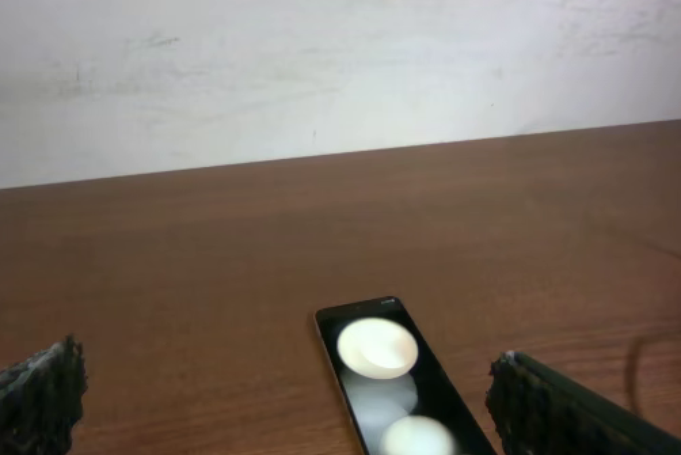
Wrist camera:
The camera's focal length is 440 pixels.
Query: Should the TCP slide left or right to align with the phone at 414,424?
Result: Confirmed: right.
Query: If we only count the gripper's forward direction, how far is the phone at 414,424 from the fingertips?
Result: That'd be 109mm.
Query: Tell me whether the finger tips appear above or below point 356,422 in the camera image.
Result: In the camera image, the finger tips are above point 356,422.
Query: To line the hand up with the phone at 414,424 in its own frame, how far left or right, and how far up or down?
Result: It's 70mm to the right and 152mm down.
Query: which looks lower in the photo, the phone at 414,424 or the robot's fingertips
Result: The phone at 414,424 is lower in the photo.
